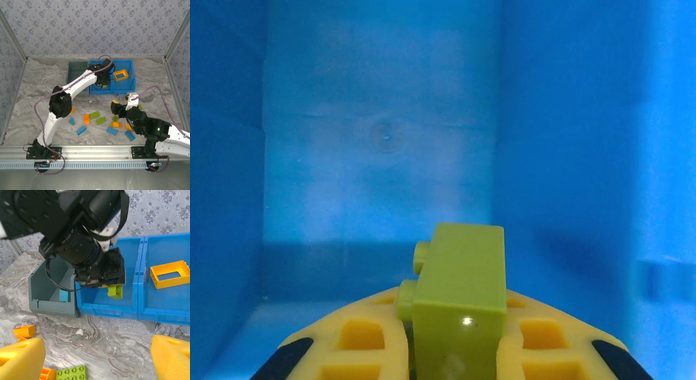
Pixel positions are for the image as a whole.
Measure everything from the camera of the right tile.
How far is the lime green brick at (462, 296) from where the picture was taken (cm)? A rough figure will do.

roughly 6 cm

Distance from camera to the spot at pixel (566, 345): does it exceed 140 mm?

no

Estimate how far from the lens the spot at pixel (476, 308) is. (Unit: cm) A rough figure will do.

roughly 6 cm

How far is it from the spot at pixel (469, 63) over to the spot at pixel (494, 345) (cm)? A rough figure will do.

roughly 16 cm

